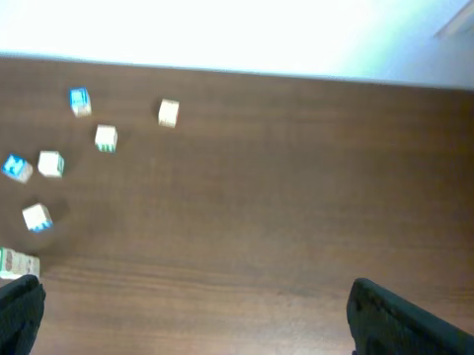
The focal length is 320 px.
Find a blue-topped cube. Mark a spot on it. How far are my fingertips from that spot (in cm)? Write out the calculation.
Where the fingertips would meet: at (192, 294), depth ≈ 9.5 cm
Blue-topped cube: at (79, 95), depth ≈ 57.0 cm
Ahead = object depth − fingertip depth = 57.0 − 9.5 = 47.5 cm
Right of the fingertips ≈ -20.4 cm
Down from the fingertips ≈ -18.0 cm
Total distance = √(ahead² + right² + down²) = √(47.5² + (-20.4)² + (-18.0)²) = 54.7 cm
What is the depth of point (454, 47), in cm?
56.2
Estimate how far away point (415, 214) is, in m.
0.57
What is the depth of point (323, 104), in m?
0.63
